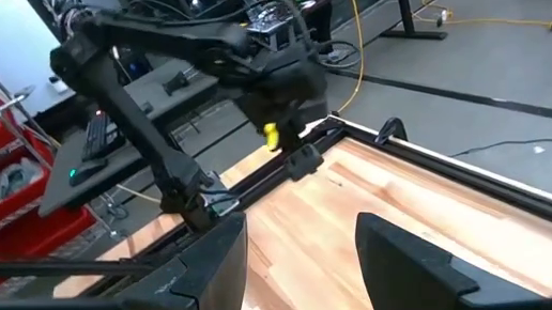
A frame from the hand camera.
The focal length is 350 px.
Query: Quick one: depth of the point at (269, 304)?
Result: 0.509 meters
Query: Which sits further from the lens, the point at (393, 92) or the point at (55, 181)?
Result: the point at (393, 92)
Query: Range to the point at (231, 258)?
Result: 0.078 meters
Query: Tell me if the point at (30, 263) is beyond 0.9 meters from the camera. Yes or no?
Result: no
